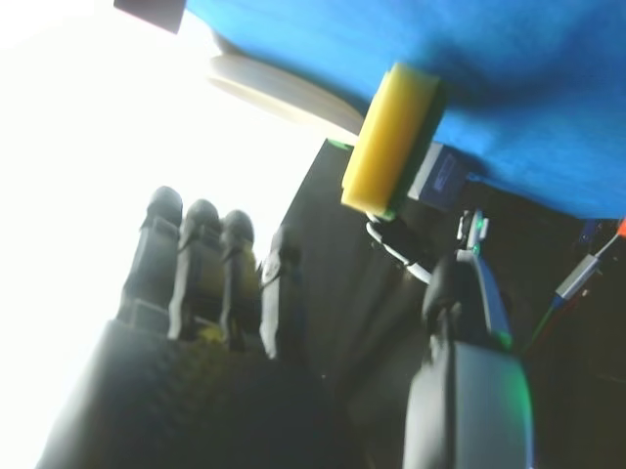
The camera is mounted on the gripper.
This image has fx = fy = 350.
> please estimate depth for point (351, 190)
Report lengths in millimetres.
159 millimetres
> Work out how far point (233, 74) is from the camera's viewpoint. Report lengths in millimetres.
251 millimetres
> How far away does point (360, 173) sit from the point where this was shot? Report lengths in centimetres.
15.5 centimetres
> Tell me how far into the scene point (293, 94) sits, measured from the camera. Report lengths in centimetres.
25.5 centimetres
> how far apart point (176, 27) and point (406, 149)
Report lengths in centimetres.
11.6 centimetres
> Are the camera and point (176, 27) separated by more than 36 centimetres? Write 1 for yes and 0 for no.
0
